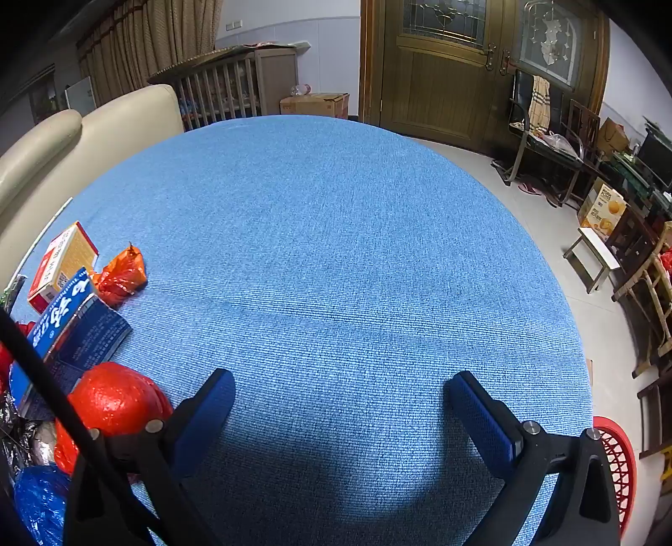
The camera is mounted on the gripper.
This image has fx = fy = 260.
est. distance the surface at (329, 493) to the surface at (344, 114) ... 2372 millimeters
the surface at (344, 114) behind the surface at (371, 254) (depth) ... 1653 millimeters
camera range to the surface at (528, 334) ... 123 millimeters
